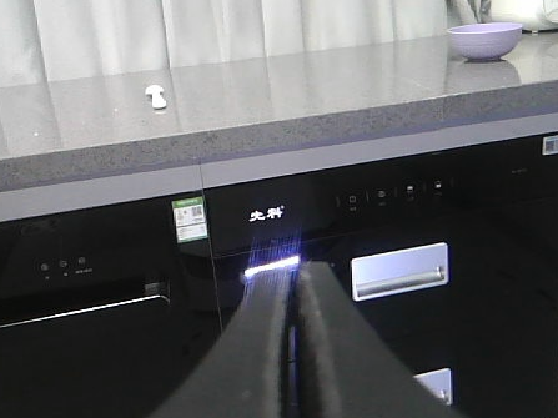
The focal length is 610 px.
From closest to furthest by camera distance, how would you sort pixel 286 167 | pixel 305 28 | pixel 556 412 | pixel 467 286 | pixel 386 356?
pixel 386 356 < pixel 286 167 < pixel 467 286 < pixel 556 412 < pixel 305 28

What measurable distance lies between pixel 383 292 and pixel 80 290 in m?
0.468

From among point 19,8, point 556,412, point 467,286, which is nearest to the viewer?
point 467,286

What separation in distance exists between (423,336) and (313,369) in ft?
3.338

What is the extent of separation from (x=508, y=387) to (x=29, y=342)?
2.657 ft

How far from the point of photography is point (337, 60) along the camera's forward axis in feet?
4.312

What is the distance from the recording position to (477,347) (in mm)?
1098

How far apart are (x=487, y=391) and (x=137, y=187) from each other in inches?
28.31

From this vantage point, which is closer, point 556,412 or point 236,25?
point 556,412

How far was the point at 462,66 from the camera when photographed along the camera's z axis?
110.0cm

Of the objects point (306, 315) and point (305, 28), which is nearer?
point (306, 315)

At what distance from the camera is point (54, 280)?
2.942 feet

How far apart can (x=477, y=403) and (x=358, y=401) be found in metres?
1.167

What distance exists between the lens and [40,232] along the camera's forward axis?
2.850 feet

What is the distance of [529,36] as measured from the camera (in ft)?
4.431

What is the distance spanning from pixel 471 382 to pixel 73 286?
69.5 cm

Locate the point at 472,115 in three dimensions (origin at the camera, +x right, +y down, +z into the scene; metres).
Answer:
(0.293, -0.142, 0.924)

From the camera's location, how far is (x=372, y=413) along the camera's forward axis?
73 millimetres

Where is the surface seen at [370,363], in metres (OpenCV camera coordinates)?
(0.012, 0.020, 0.084)

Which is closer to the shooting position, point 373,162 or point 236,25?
point 373,162

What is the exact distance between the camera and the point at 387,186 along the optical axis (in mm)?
954

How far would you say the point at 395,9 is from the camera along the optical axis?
1510mm

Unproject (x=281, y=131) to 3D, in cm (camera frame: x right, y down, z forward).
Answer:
(0.3, -11.0, 87.4)
